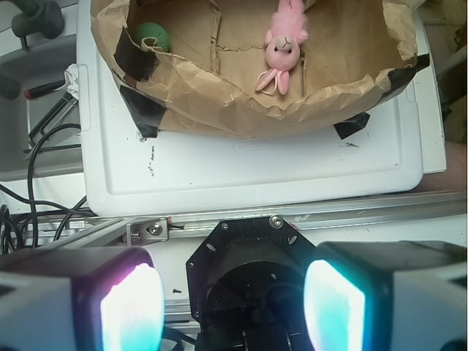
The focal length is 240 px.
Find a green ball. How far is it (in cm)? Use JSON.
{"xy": [148, 29], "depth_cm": 26.3}
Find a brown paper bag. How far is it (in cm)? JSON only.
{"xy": [361, 43], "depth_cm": 26.6}
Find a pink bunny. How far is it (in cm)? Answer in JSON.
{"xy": [287, 33], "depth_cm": 25.7}
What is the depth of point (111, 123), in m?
0.293
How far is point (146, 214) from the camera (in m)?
0.289
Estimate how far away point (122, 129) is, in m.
0.293
